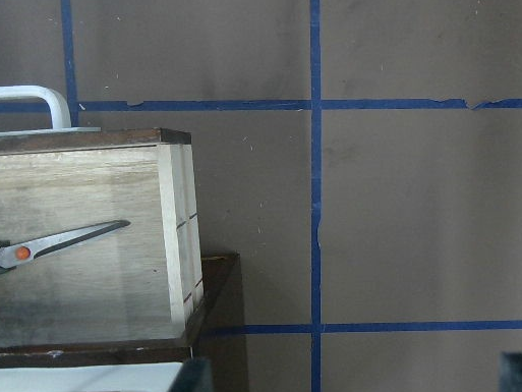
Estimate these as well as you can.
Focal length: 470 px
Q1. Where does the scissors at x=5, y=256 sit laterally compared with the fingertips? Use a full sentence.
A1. In the left-right direction, the scissors at x=5, y=256 is displaced from the claw by 24.4 cm left.

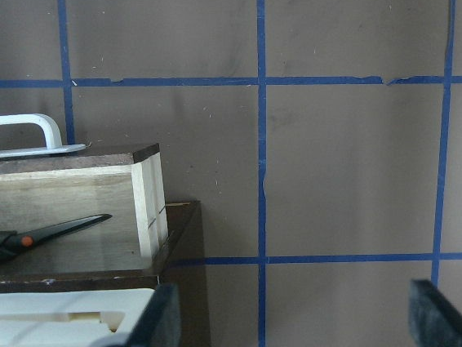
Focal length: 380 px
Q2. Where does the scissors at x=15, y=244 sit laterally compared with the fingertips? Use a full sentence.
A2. In the left-right direction, the scissors at x=15, y=244 is displaced from the claw by 24.8 cm left.

